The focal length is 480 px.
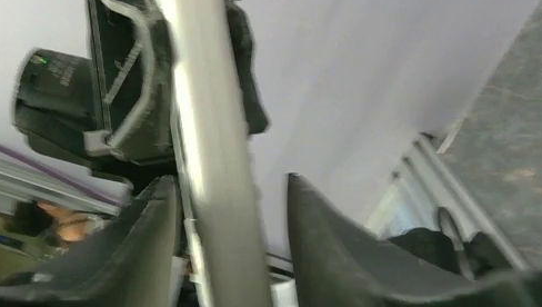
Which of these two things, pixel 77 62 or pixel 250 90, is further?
pixel 77 62

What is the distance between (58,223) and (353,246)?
733 mm

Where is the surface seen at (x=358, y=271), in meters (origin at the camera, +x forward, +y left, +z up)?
(0.077, -0.013, -0.018)

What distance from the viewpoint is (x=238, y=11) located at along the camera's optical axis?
0.133 metres

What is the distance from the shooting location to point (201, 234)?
0.124 m

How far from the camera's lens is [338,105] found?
695 millimetres

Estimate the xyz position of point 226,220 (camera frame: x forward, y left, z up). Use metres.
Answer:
(0.123, 0.012, -0.017)

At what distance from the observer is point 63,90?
0.889ft

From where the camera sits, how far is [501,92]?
597 millimetres

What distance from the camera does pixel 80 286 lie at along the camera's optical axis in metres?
0.067

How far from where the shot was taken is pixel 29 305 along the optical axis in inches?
1.65

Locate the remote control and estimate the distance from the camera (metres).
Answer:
(206,85), 0.125 metres

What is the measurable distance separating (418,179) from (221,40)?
61.5 cm

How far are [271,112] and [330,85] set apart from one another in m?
0.092

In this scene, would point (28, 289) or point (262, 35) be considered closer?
point (28, 289)

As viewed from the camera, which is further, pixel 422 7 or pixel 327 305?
pixel 422 7

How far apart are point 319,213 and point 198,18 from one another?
61 mm

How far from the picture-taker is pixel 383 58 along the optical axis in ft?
2.182
